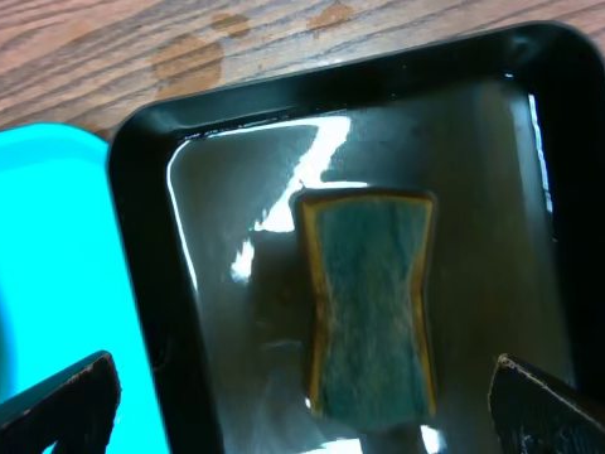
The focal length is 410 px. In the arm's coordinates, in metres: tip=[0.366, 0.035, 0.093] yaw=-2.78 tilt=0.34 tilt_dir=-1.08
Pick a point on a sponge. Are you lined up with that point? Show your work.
Sponge: pixel (367, 303)
Spot straight below the gripper: (312, 289)
Gap right in the image ~ 0.024 m
Gap up in the image ~ -0.003 m
Image right, in the arm's axes = (cos(yaw), sin(yaw)) = (cos(-2.78), sin(-2.78)) = (-0.935, -0.354)
Image up, in the arm's axes = (-sin(yaw), cos(yaw)) = (0.354, -0.935)
Move = gap right * image right + gap up * image up = 0.024 * (-0.935, -0.354) + (-0.003) * (0.354, -0.935) = (-0.024, -0.006) m
Target = tip + move = (0.366, 0.035) + (-0.024, -0.006) = (0.342, 0.029) m
Distance to move = sqrt((-0.024)**2 + (-0.006)**2) = 0.025 m
Lined up (within 0.02 m)? 0.025 >= 0.02, so no
